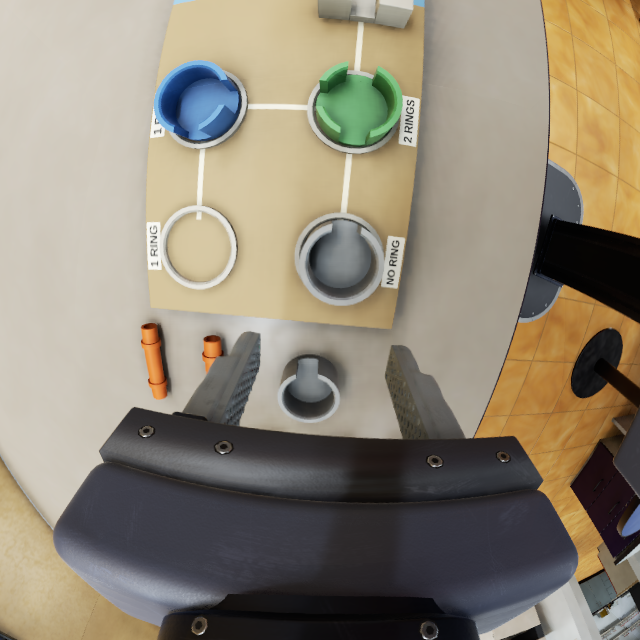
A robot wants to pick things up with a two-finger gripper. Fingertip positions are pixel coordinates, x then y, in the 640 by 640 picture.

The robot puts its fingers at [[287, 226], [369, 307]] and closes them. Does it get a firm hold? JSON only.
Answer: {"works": true}

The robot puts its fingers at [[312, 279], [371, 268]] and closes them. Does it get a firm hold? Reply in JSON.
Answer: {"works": false, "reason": "too_narrow"}

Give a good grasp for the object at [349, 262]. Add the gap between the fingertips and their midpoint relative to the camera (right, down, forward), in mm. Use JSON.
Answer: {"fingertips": [[286, 267], [392, 240]], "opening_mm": 72, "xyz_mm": [13, -43, 200]}

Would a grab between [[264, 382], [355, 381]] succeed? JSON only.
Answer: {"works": true}

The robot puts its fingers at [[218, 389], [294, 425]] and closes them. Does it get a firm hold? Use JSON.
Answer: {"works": false, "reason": "misses"}

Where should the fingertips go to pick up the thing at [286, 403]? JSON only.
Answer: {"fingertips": [[268, 378], [350, 385]]}

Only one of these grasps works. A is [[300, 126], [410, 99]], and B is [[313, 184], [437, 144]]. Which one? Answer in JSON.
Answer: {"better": "A", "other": "slips"}

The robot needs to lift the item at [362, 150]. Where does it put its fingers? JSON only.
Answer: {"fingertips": [[299, 98], [408, 130]]}

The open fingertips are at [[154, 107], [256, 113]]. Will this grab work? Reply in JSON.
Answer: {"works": true}

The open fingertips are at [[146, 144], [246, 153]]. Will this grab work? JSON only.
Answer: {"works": false, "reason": "slips"}

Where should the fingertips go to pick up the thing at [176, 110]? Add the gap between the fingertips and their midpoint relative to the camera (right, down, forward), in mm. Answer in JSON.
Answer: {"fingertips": [[173, 149], [241, 67]], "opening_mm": 72, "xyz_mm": [-75, -140, 163]}

